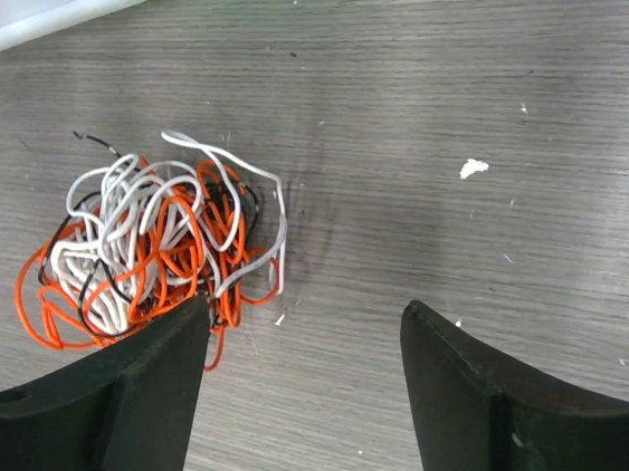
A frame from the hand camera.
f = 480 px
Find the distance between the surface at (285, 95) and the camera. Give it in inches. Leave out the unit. 8.1
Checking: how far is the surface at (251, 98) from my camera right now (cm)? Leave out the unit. 21.0
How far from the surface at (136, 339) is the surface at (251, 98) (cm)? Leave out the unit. 13.3
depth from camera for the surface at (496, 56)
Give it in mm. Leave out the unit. 178
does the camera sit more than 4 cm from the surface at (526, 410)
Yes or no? Yes
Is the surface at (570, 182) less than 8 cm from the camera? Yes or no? No
